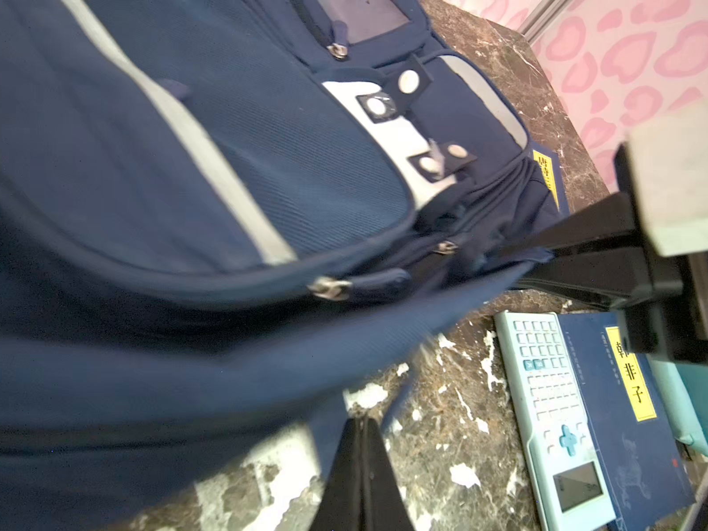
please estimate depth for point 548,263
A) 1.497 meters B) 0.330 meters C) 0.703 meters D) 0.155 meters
D

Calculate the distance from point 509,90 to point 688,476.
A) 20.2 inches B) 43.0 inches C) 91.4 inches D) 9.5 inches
A

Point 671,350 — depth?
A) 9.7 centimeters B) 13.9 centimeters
B

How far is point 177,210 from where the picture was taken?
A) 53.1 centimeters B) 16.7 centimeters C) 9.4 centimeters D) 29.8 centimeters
C

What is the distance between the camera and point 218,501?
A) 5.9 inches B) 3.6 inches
A

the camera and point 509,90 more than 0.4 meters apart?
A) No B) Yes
B

